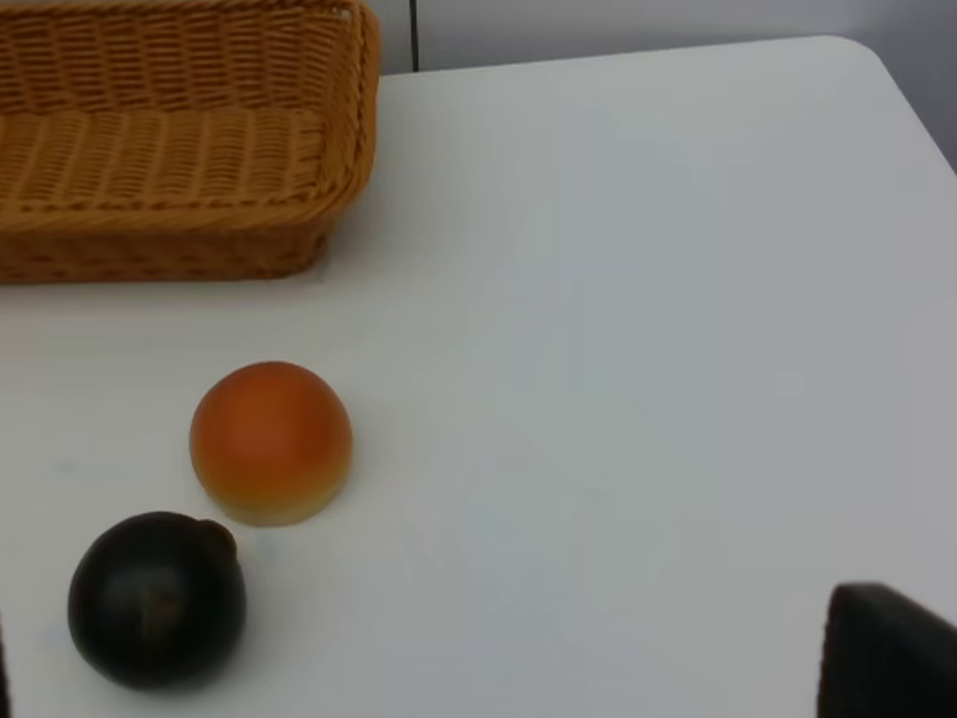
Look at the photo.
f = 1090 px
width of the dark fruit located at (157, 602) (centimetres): 6
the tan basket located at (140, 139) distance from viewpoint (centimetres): 65
